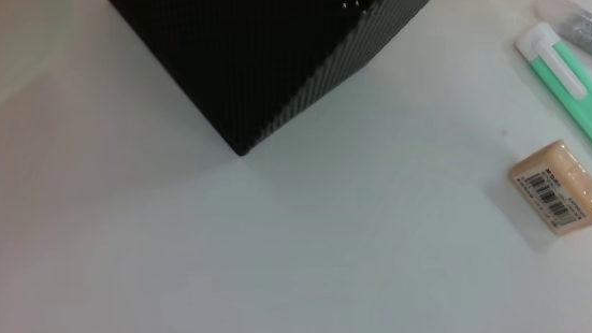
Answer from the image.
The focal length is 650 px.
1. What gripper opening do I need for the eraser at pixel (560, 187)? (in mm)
33
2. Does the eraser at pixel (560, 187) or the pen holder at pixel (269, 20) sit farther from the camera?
eraser
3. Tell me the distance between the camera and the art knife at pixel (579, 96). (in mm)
278
